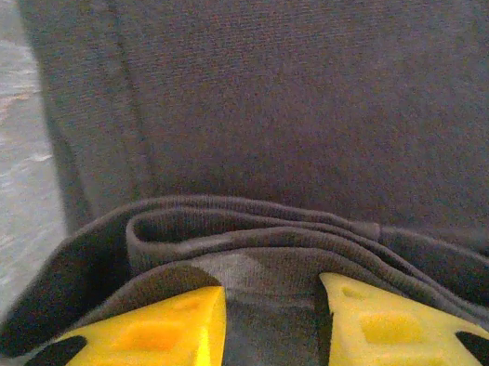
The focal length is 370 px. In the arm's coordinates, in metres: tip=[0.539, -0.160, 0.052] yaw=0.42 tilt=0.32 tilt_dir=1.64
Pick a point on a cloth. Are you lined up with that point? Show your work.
Cloth: pixel (117, 254)
Spot straight below the gripper: (269, 293)
Gap right in the image ≈ -0.040 m
Gap up in the image ≈ 0.008 m
Image right, in the arm's axes = (cos(yaw), sin(yaw)) = (cos(0.42), sin(0.42)) = (0.913, 0.408)
Image up, in the arm's axes = (-sin(yaw), cos(yaw)) = (-0.408, 0.913)
Move = gap right × image right + gap up × image up = -0.040 × (0.913, 0.408) + 0.008 × (-0.408, 0.913) = (-0.040, -0.009) m
Target = tip + move = (0.539, -0.160) + (-0.040, -0.009) = (0.499, -0.169) m
Length of the move = √((-0.040)² + (-0.009)²) = 0.041 m
Lined up (within 0.02 m)? 0.041 ≥ 0.02, so no
